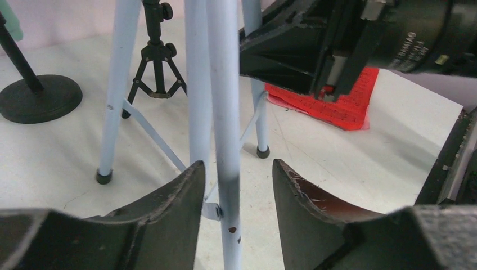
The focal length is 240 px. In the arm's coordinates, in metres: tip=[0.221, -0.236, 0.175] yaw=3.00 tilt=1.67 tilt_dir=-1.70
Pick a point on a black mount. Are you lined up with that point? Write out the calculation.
Black mount: at (158, 53)
Where the gripper would land if lowered straight down: (237, 164)
Gap right in the picture ≈ -0.112 m
Gap up in the picture ≈ 0.244 m
Picture right, in the arm's axes = (cos(yaw), sin(yaw)) = (cos(3.00), sin(3.00)) = (-0.990, 0.141)
Picture up, in the arm's axes = (-sin(yaw), cos(yaw)) = (-0.141, -0.990)
Move = gap right · picture right + gap up · picture up = -0.112 · (-0.990, 0.141) + 0.244 · (-0.141, -0.990) = (0.076, -0.257) m
Target = tip + move = (0.221, -0.236) + (0.076, -0.257) = (0.297, -0.493) m
Distance to move = √(0.076² + (-0.257)²) = 0.268 m
Lined up (within 0.02 m)? 0.268 ≥ 0.02, so no
